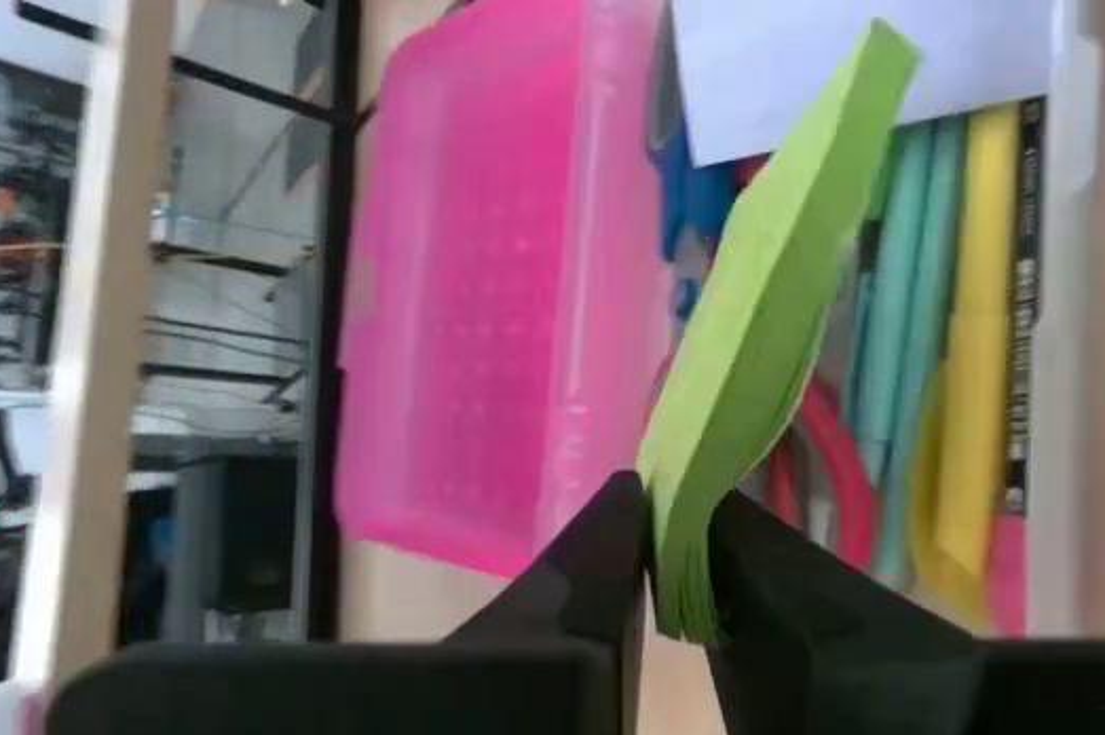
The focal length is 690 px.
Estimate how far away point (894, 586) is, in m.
0.140
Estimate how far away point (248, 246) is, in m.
3.074
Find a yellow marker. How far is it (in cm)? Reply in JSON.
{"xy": [977, 330], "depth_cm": 13.4}
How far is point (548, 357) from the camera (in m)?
0.255
